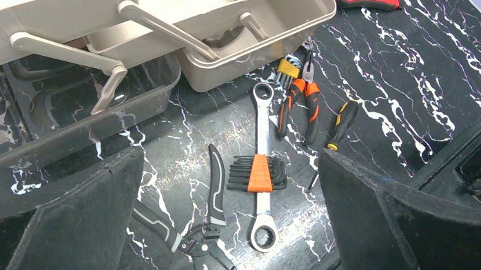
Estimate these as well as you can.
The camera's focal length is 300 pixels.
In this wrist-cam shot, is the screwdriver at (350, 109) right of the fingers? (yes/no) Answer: yes
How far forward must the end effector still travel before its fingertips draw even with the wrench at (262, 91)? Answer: about 9.3 inches
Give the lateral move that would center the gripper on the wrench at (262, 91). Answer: right by 1.8 inches
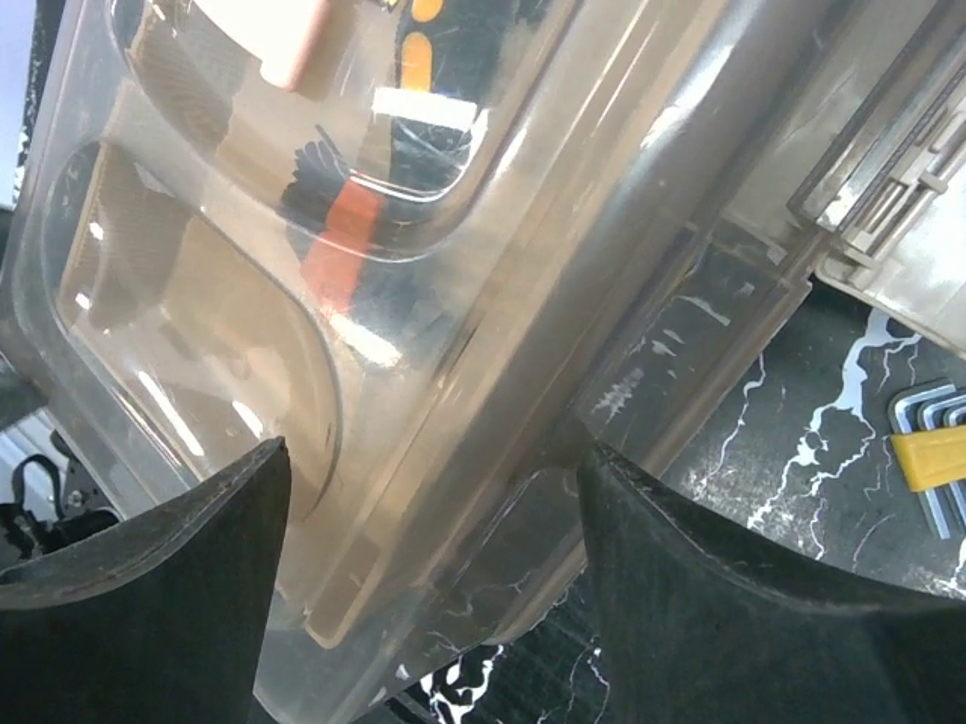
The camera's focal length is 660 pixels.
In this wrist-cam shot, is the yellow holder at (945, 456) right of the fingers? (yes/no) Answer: yes
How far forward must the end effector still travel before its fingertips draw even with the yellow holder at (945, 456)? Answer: about 1.9 inches
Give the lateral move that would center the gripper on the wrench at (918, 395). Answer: right by 7.7 inches
